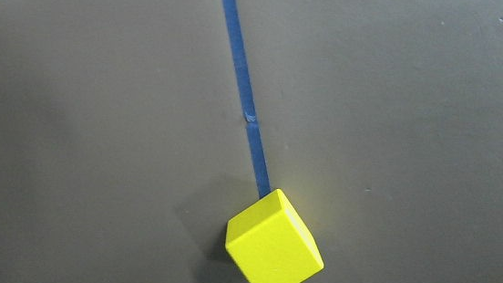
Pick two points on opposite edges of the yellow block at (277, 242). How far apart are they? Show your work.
Real size ~ 5.2 cm
Opposite edges: (240, 268), (304, 225)
Size in the image = sqrt((304 - 240)**2 + (268 - 225)**2) = 77 px
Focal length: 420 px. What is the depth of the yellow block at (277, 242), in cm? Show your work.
Distance = focal length * real size / size in the image = 420 * 5.2 / 77 = 28.4 cm
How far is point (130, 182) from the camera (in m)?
0.332
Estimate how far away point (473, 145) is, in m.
0.313
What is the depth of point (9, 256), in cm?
34.5
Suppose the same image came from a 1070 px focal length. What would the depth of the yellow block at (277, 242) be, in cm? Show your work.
Distance = focal length * real size / size in the image = 1070 * 5.2 / 77 = 72.3 cm
